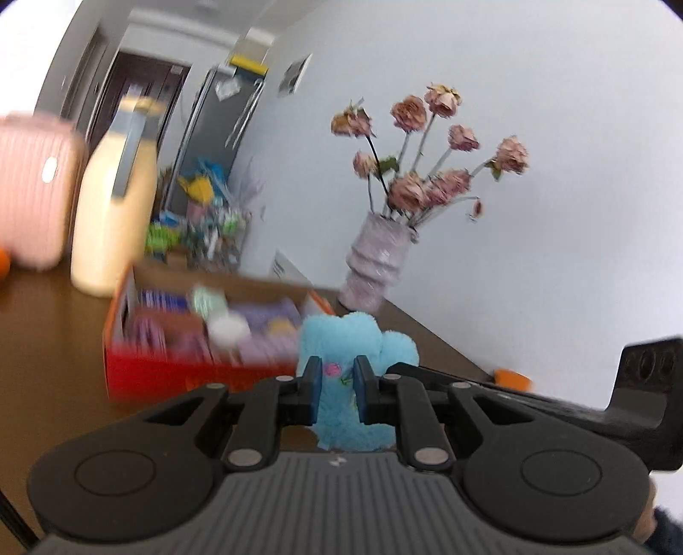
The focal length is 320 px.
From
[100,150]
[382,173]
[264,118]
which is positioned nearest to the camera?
[100,150]

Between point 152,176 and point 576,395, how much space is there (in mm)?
921

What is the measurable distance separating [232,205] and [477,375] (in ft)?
7.022

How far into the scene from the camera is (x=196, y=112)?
8.009 feet

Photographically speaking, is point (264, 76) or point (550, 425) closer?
point (550, 425)

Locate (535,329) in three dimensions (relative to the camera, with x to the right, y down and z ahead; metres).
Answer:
(0.449, 0.103, 0.630)

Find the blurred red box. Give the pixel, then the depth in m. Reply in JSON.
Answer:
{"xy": [179, 363], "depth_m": 0.275}

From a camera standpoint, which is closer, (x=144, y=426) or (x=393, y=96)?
(x=144, y=426)

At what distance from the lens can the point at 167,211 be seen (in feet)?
9.032

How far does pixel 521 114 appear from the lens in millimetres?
677

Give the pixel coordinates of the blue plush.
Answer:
(347, 376)

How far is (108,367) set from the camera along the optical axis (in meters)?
0.241

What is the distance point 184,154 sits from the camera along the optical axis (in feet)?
8.430

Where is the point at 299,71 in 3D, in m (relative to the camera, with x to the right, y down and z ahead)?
(-0.287, -1.523, 1.900)

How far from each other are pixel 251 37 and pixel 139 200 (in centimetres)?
366.2

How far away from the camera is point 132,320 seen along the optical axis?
1.134 feet

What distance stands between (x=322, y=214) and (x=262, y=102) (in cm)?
182.2

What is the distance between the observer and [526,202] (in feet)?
2.206

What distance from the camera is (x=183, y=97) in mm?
3516
